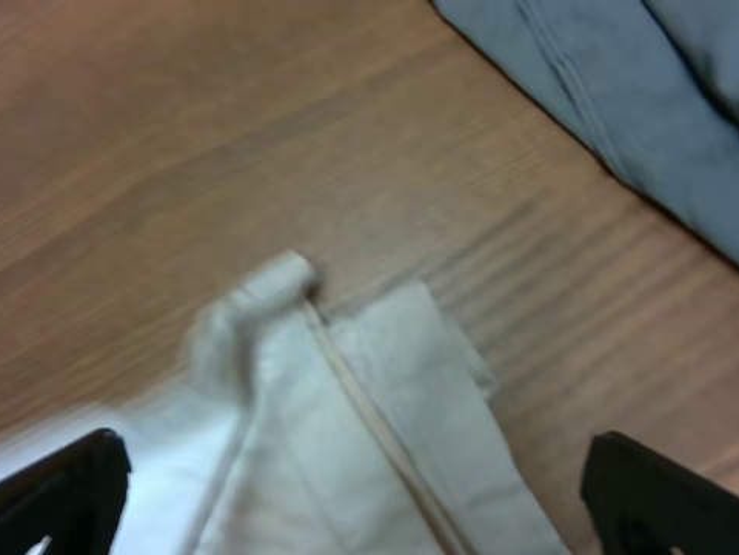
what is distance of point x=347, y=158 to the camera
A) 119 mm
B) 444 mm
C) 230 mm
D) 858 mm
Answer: C
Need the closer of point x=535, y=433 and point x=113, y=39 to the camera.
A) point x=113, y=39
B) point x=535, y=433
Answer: B
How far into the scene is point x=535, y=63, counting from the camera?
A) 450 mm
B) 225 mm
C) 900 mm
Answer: B
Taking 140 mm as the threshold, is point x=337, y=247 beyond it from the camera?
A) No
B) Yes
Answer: B
